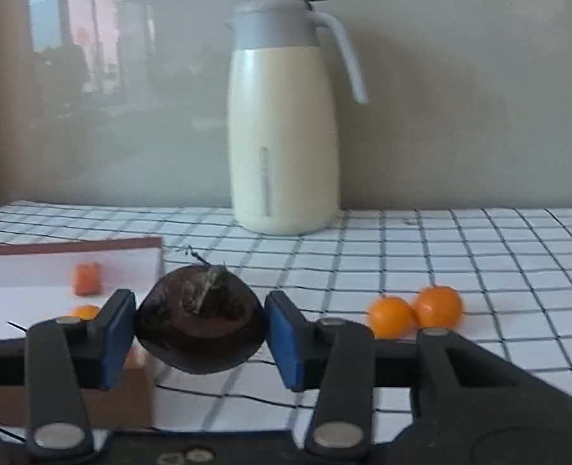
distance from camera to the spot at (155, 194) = 70.5 cm
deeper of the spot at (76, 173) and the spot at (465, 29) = the spot at (76, 173)
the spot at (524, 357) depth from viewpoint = 30.0 cm
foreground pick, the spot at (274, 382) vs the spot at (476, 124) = the spot at (274, 382)
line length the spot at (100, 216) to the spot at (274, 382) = 45.5 cm
